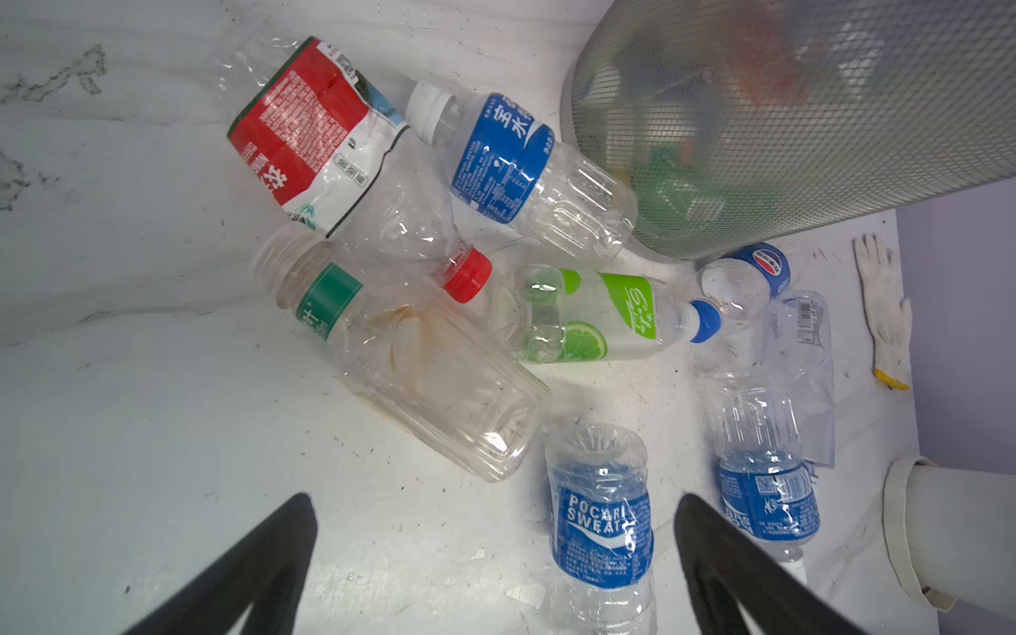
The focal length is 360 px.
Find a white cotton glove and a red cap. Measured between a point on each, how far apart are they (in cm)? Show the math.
White cotton glove: pixel (887, 309), depth ≈ 51.9 cm
Red cap: pixel (467, 281), depth ≈ 21.5 cm
Offset in the image plane ≈ 58.4 cm
Depth offset = 51.9 - 21.5 = 30.4 cm
Distance = √(offset in the image plane² + depth offset²) = √(58.4² + 30.4²) = 65.8 cm
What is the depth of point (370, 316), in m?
0.177
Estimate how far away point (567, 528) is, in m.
0.210
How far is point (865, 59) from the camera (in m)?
0.148
